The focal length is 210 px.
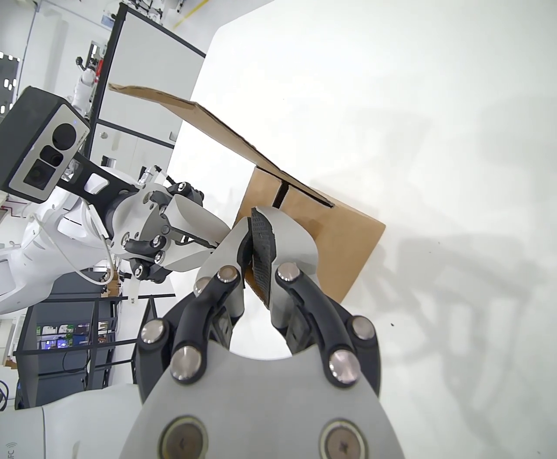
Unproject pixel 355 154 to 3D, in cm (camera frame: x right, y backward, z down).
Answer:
(8.0, -19.2, -6.2)

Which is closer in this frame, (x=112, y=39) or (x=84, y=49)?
(x=112, y=39)

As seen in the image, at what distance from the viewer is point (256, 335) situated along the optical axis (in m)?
0.253

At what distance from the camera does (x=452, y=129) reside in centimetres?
13.7

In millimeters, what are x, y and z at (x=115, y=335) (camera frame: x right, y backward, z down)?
(-2628, -3469, 1967)

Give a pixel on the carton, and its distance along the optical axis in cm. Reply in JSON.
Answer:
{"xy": [343, 243], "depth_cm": 13.5}

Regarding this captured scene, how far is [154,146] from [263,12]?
633 millimetres

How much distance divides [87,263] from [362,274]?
1.167 feet

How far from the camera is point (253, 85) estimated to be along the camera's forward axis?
0.346 metres

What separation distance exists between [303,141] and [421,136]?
0.123 meters

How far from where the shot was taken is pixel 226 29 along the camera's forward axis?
47.3 centimetres

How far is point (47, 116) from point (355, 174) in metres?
0.225

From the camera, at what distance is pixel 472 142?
12.7cm

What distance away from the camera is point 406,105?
162mm

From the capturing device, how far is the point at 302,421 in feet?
0.150

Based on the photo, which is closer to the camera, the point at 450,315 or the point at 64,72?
the point at 450,315

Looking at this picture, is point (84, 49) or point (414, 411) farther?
point (84, 49)

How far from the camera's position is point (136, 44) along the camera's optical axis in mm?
633
